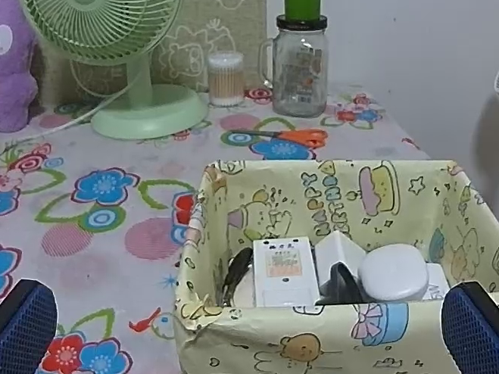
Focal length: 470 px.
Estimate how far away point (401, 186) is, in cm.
34.4
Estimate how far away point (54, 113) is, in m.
0.717
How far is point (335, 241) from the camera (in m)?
0.338
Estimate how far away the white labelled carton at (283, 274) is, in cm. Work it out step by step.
Physical size ~ 4.5 cm
Edges: (252, 276), (316, 272)
Size in the image = sqrt((316 - 252)**2 + (276 - 272)**2) = 64 px
Depth = focal length * physical size / size in the image = 470 * 4.5 / 64 = 33.0 cm
